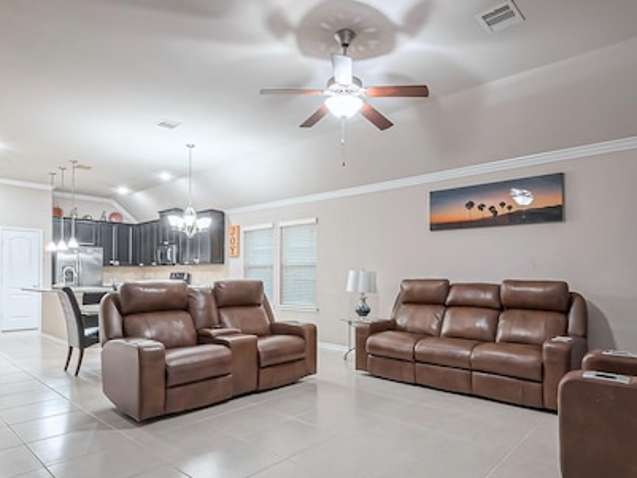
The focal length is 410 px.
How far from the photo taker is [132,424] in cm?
308

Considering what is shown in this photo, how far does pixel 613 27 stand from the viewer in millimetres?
3097

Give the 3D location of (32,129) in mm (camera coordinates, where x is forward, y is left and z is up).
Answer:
(5640, 3683, 1384)

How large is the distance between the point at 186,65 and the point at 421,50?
2035 mm

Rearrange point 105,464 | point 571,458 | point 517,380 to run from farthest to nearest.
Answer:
point 517,380
point 105,464
point 571,458

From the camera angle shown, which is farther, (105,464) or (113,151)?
(113,151)

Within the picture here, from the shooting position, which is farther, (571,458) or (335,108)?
(335,108)

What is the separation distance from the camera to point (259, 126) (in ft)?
17.5

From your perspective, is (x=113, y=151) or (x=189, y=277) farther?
(x=189, y=277)

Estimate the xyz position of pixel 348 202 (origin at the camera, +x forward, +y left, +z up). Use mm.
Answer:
(6409, -486, 534)

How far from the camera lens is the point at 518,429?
2910mm

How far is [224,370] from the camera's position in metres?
3.53

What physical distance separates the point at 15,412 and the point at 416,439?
325 centimetres

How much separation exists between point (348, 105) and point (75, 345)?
411cm

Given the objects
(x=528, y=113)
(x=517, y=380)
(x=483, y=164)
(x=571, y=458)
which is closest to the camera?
(x=571, y=458)

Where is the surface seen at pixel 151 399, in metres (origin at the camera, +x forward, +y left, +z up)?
(3.06, 1.25, -1.22)

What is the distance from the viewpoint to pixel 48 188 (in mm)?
8899

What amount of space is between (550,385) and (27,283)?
9.35m

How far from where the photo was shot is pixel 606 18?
2.99 metres

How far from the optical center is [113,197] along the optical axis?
1045cm

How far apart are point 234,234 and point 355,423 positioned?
5884 millimetres

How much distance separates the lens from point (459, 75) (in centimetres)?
386

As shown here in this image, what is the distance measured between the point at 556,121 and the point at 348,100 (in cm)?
238
